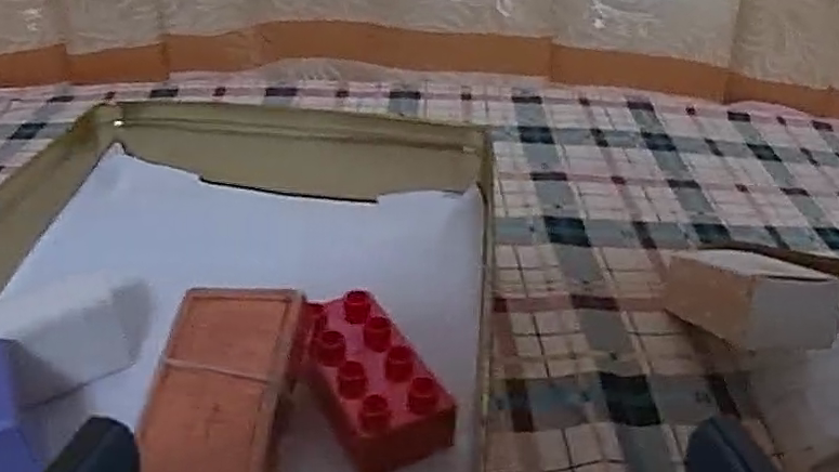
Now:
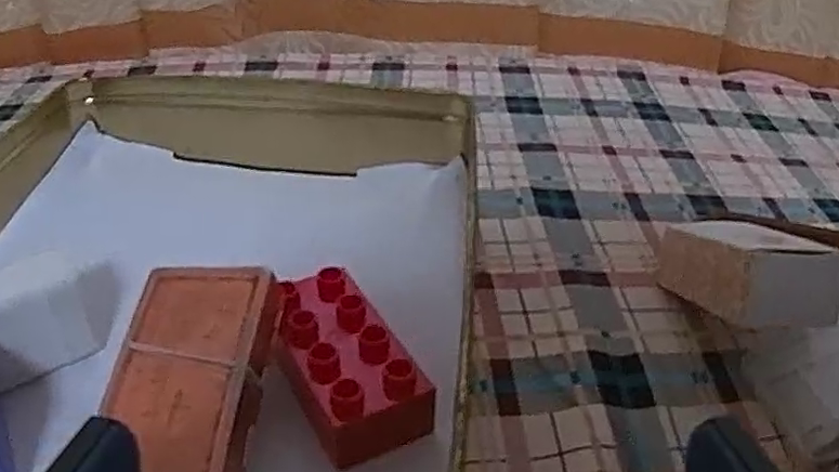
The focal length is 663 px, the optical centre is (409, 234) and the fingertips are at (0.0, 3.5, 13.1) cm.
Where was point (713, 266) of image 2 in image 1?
[716, 292]
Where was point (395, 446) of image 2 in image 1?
[420, 457]
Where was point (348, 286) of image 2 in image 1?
[373, 308]
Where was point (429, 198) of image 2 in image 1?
[448, 225]
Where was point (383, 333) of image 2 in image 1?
[407, 353]
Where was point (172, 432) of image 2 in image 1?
[209, 443]
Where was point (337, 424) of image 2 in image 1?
[364, 436]
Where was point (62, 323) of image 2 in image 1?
[98, 338]
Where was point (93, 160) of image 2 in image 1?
[121, 182]
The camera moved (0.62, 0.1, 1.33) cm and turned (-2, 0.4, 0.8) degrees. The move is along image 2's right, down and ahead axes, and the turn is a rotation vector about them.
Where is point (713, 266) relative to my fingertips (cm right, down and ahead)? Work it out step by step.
Same point in image 1: (716, 292)
Lens distortion: too large to triangulate
Depth ≈ 20.8 cm
Right of the camera ≈ 10.3 cm
Down from the camera ≈ 1.1 cm
From the fingertips = (right, down, depth) − fingertips = (10.3, 1.1, 20.8) − (0.0, 3.5, 13.1) = (10.3, -2.4, 7.7) cm
Would the fingertips close on that exact spot? no
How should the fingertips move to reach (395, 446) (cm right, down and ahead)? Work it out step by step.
Same point in image 1: (420, 457)
Lens distortion: small
Corrected for the turn = (420, 457) rotated by (2, -0.4, -0.8) degrees = (418, 431)
Shift in x = 418 − 395 = 23 px
Pixels from centre = 418 − 409 = 9 px
Depth = (focal length × move right − pixels from centre × move ahead) ÷ shift = (663 × 0.62 − 9 × 1.33) ÷ 23 = (411.06 − 11.97) ÷ 23 = 399.09 ÷ 23 = 17.4 cm
Right of the camera ≈ -0.4 cm
Down from the camera ≈ 5.7 cm
From the fingertips = (right, down, depth) − fingertips = (-0.4, 5.7, 17.4) − (0.0, 3.5, 13.1) = (-0.4, 2.2, 4.3) cm
Would the fingertips close on that exact spot? no
